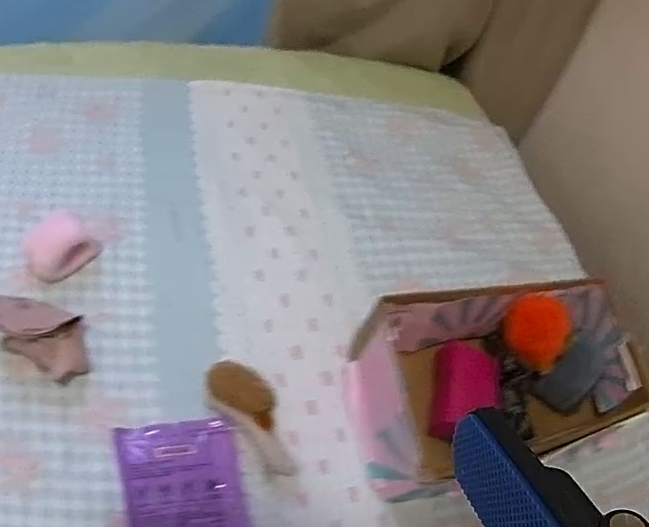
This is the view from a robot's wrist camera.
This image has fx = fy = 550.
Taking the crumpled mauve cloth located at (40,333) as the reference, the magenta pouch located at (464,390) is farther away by 7.7 cm.
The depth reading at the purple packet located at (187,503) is 42.6 cm.
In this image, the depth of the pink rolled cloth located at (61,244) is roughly 52.9 cm.
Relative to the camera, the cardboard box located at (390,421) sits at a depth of 47.5 cm.
